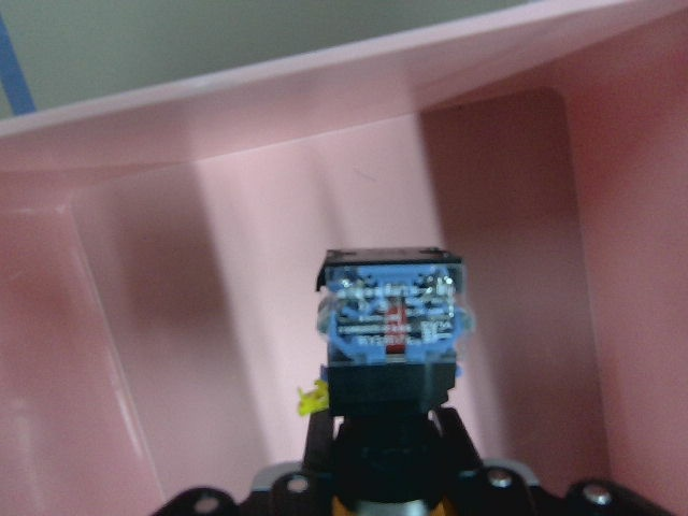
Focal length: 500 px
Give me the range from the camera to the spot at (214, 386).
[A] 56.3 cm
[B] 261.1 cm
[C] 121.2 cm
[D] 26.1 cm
D
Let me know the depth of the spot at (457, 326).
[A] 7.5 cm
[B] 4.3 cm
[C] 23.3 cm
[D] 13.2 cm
D
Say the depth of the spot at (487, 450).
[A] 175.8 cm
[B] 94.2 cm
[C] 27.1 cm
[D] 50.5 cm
C
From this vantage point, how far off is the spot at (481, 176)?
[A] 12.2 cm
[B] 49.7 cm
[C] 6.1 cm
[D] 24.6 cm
D
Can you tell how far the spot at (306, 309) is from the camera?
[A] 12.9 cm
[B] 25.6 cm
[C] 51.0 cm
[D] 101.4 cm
B
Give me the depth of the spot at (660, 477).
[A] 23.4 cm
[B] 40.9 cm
A
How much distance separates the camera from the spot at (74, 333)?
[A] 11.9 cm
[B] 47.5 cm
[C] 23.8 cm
C
